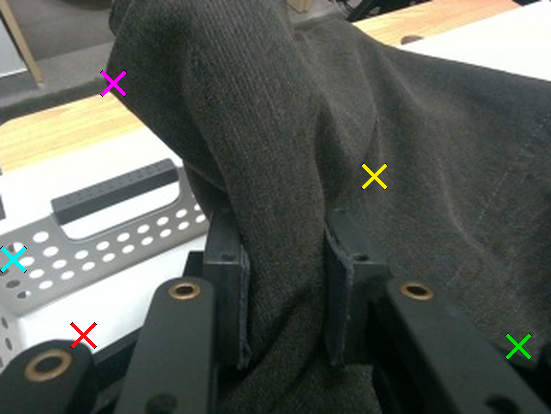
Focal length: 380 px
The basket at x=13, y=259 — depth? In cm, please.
21.4 cm.
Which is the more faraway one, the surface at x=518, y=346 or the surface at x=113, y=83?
The surface at x=518, y=346.
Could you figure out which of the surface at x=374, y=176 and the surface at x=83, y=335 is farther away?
The surface at x=83, y=335.
